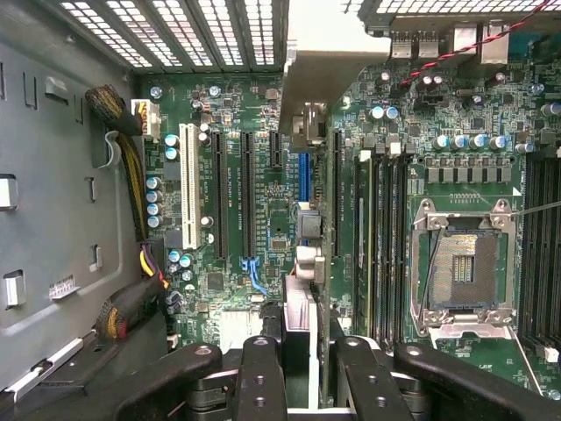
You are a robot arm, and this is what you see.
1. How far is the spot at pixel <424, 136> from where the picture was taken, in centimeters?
I'd estimate 24.5 cm.
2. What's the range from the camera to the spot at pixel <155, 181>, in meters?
The spot at pixel <155, 181> sits about 0.241 m away.
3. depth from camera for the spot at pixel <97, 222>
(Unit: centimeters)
19.7 cm, roughly.
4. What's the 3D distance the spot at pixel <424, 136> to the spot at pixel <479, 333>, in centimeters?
My estimate is 14.6 cm.
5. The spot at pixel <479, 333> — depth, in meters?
0.244 m or so.
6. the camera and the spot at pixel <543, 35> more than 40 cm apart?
no
